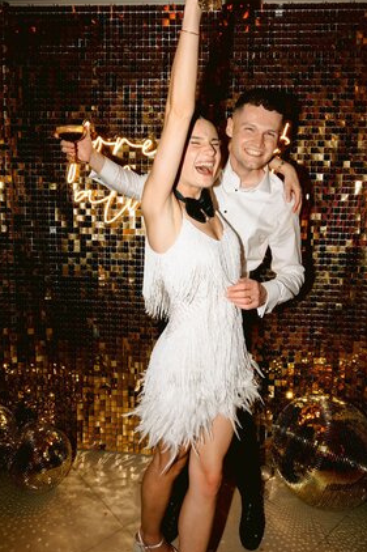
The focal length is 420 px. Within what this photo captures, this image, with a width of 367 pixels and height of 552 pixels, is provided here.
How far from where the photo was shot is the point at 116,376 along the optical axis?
10.4 feet

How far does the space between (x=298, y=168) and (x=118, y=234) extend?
1.31 m

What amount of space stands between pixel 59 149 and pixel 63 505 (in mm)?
2268

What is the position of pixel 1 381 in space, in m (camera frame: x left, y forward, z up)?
(1.37, 3.26, -0.79)

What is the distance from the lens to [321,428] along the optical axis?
2.39m

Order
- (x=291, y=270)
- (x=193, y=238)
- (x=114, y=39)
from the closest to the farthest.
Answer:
(x=193, y=238) < (x=291, y=270) < (x=114, y=39)

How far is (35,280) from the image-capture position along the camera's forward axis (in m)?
3.10

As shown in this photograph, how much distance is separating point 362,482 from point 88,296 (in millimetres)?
2067

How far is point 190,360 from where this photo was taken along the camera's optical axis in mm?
1694

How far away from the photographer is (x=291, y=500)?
272 centimetres

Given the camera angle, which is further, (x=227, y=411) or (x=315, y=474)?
(x=315, y=474)

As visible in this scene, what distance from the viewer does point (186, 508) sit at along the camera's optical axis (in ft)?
5.64

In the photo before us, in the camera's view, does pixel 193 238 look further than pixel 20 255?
No

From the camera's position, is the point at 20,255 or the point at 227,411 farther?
the point at 20,255

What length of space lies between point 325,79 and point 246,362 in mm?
1921

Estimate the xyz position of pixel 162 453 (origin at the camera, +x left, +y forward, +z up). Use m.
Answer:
(0.09, 1.91, -0.78)

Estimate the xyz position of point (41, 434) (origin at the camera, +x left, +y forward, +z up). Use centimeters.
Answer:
(85, 259, -95)

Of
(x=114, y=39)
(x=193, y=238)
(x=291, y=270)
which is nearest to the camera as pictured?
(x=193, y=238)

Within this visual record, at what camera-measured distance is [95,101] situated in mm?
2822

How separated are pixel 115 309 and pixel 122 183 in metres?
1.00

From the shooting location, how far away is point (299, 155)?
275 centimetres

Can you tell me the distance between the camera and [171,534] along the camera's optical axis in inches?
92.9

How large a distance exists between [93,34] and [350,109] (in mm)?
1749
